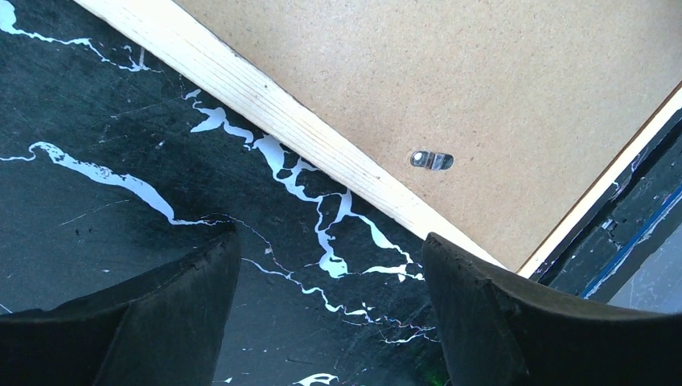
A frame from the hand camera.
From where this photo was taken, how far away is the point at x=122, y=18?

0.098 m.

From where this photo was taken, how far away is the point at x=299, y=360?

0.203 m.

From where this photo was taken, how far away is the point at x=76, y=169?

0.115 m.

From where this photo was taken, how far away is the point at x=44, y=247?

0.121 m.

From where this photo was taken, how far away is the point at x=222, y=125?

0.127 m.

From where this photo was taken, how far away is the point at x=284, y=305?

0.178 m.

